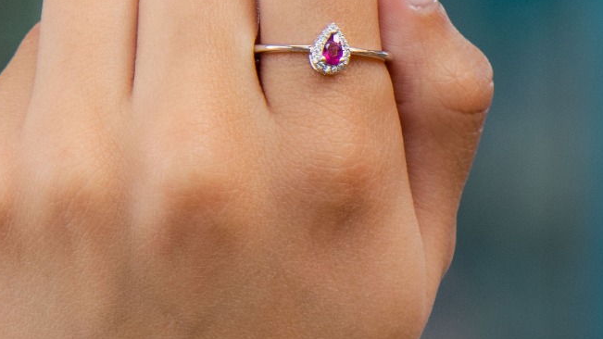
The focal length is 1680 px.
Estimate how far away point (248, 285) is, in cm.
23.5
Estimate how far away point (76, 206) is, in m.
0.235
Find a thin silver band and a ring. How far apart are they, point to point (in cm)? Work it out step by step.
Thin silver band: pixel (308, 48), depth ≈ 23.6 cm
Ring: pixel (328, 51), depth ≈ 23.6 cm
Difference in the image plane ≈ 0.3 cm
Depth difference = 23.6 − 23.6 = 0.0 cm
Total distance = √(difference in the image plane² + depth difference²) = √(0.3² + 0.0²) = 0.3 cm
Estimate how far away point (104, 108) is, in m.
0.240
